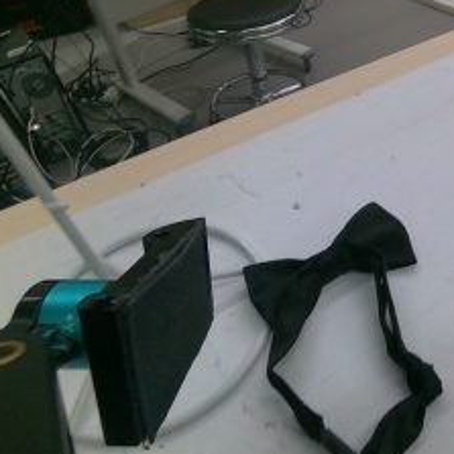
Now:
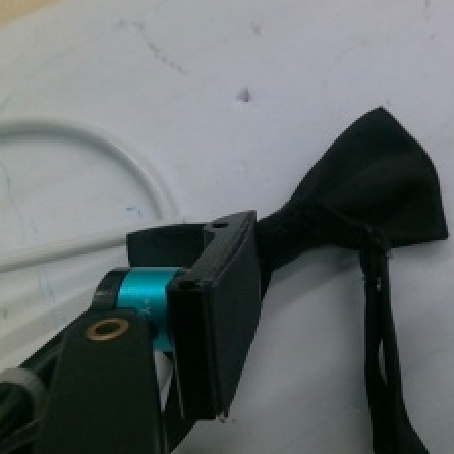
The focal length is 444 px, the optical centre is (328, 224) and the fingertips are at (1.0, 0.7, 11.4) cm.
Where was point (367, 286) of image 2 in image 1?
[376, 287]
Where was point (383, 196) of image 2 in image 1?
[379, 240]
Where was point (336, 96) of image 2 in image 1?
[347, 202]
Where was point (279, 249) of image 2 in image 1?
[329, 270]
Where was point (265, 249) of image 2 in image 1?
[322, 270]
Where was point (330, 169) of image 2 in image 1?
[349, 232]
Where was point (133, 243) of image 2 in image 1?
[249, 273]
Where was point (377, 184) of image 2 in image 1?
[375, 234]
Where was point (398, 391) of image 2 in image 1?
[398, 336]
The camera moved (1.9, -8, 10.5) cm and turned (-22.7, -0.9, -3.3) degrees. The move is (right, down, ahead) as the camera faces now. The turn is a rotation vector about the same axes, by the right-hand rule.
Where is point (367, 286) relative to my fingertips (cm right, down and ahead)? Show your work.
In image 1: (376, 287)
Lens distortion: small
Corrected for the turn = (376, 287) rotated by (22.7, 0.9, 3.3) degrees = (386, 111)
Parallax in y = 111 - 286 = -175 px
Pixels from centre = 111 - 224 = -113 px
Depth = (focal length × move down - pixels from centre × move ahead) / parallax = (444 × (-8) - (-113) × 10.5) / (-175) = (-3552 - (-1186.5)) / (-175) = -2365.5 / (-175) = 13.5 cm
Right of the camera = (x - centre x) × depth / focal length = (367 - 328) × 13.5 / 444 = 1.2 cm
Down from the camera = (y - centre y) × depth / focal length = (286 - 224) × 13.5 / 444 = 1.9 cm
From the fingertips = (right, down, depth) - fingertips = (1.2, 1.9, 13.5) - (1.0, 0.7, 11.4) = (0.2, 1.2, 2.1) cm
Would closing now pinch that exact spot? no
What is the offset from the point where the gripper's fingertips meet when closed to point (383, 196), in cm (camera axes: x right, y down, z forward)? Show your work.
In image 1: (379, 240)
Lens distortion: small
Corrected for the turn = (379, 240) rotated by (22.7, 0.9, 3.3) degrees = (394, 60)
Parallax in y = 60 - 196 = -136 px
Pixels from centre = 60 - 224 = -164 px
Depth = (focal length × move down - pixels from centre × move ahead) / parallax = (444 × (-8) - (-164) × 10.5) / (-136) = (-3552 - (-1722)) / (-136) = -1830 / (-136) = 13.5 cm
Right of the camera = (x - centre x) × depth / focal length = (383 - 328) × 13.5 / 444 = 1.7 cm
Down from the camera = (y - centre y) × depth / focal length = (196 - 224) × 13.5 / 444 = -0.9 cm
From the fingertips = (right, down, depth) - fingertips = (1.7, -0.9, 13.5) - (1.0, 0.7, 11.4) = (0.7, -1.6, 2.1) cm
Would closing now pinch that exact spot? no
